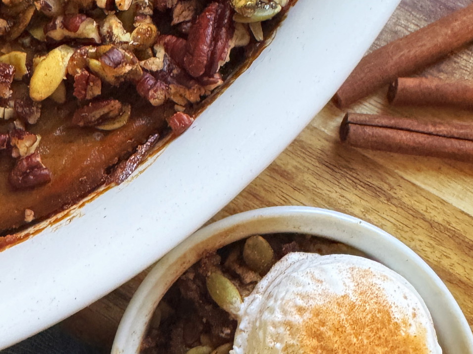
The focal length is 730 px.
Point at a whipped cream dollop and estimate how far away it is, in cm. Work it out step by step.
Pixel: (332, 310)
Edge pixels: (242, 307), (430, 314)
Apparent span = √((430 - 242)² + (314 - 307)²) = 188 px
True span ≈ 4.8 cm
Distance = focal length × true span / apparent span = 730 × 4.8 / 188 = 18.6 cm
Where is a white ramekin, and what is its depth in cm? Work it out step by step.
Pixel: (299, 225)
Edge pixels: (156, 266), (442, 282)
Apparent span = √((442 - 156)² + (282 - 266)²) = 286 px
True span ≈ 8.0 cm
Distance = focal length × true span / apparent span = 730 × 8.0 / 286 = 20.4 cm
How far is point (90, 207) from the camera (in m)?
0.197
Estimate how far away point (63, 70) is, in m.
0.192
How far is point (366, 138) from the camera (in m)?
0.213
